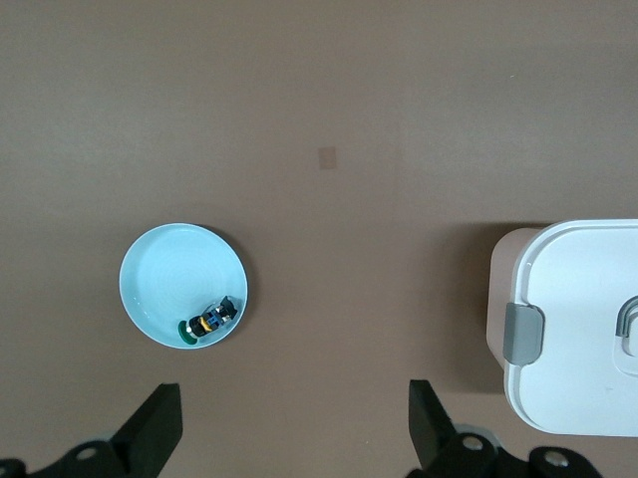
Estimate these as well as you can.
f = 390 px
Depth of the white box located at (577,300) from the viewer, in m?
0.39
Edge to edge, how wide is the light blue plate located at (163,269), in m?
0.19
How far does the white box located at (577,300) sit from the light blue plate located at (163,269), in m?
0.52
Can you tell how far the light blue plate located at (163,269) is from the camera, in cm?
56
